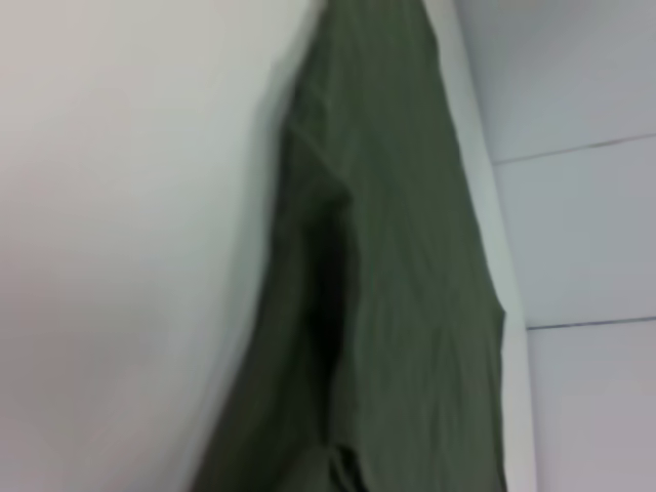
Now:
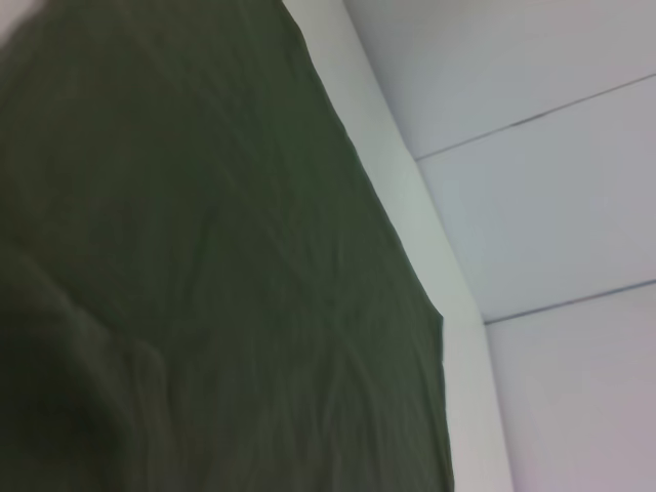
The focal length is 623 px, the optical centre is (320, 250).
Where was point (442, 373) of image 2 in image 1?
[500, 360]
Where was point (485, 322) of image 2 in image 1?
[528, 327]
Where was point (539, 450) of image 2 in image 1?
[564, 449]
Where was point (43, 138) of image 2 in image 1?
[325, 122]
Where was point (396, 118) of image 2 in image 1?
[482, 125]
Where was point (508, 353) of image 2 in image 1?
[546, 358]
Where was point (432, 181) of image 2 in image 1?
[503, 188]
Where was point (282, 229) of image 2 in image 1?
[420, 211]
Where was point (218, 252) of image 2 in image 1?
[391, 222]
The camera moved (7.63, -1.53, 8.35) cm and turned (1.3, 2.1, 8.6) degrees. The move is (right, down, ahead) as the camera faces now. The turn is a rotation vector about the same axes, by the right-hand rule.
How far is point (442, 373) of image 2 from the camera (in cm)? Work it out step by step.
Match in image 1: (500, 360)
Lens distortion: small
Corrected for the turn = (500, 360) rotated by (-1.3, -2.1, -8.6) degrees = (492, 347)
Parallax in x = 492 - 442 = 50 px
Pixels from centre = 492 - 320 = 172 px
Depth = (focal length * move right - pixels from centre * move ahead) / parallax = (623 * 7.63 - 172 * 8.35) / 50 = (4753.49 - 1436.2) / 50 = 3317.29 / 50 = 66.3 cm
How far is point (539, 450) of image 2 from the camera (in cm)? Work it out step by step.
Match in image 1: (564, 449)
Lens distortion: small
Corrected for the turn = (564, 449) rotated by (-1.3, -2.1, -8.6) degrees = (567, 425)
Parallax in x = 567 - 539 = 28 px
Pixels from centre = 567 - 320 = 247 px
Depth = (focal length * move right - pixels from centre * move ahead) / parallax = (623 * 7.63 - 247 * 8.35) / 28 = (4753.49 - 2062.45) / 28 = 2691.04 / 28 = 96.1 cm
